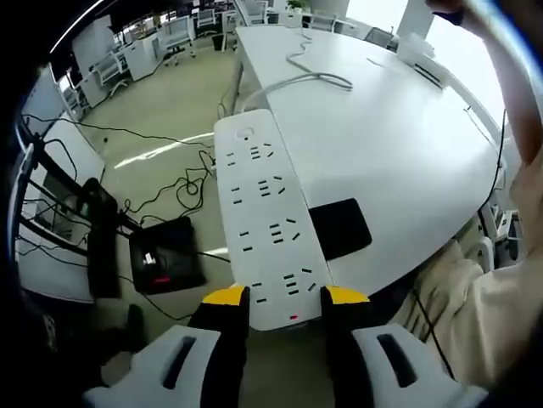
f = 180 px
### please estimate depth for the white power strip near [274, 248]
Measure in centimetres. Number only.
13.7

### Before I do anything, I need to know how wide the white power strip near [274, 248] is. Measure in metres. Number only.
0.071

